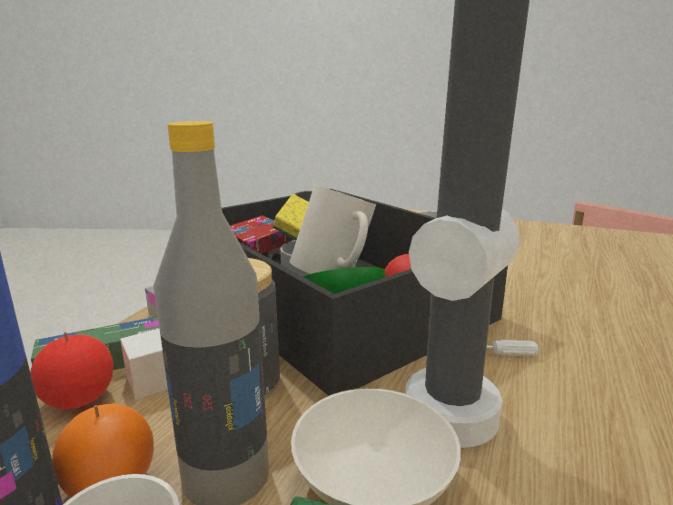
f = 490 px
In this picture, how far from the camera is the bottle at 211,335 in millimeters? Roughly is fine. 344 mm.
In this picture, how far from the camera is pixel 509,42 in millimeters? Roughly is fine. 357 mm.
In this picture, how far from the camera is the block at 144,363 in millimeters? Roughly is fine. 523 mm.
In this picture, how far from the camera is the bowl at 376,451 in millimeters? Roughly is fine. 453 mm.
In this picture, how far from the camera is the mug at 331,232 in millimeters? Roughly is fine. 606 mm.
